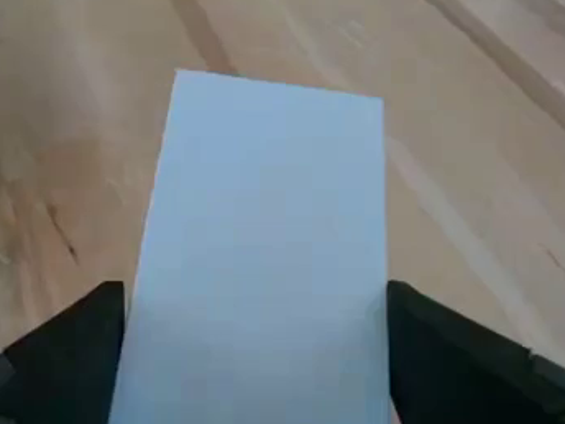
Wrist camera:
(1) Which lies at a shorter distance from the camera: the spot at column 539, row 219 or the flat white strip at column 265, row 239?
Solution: the flat white strip at column 265, row 239
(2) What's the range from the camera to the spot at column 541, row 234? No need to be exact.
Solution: 0.20 meters
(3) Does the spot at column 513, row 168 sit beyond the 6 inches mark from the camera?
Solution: yes
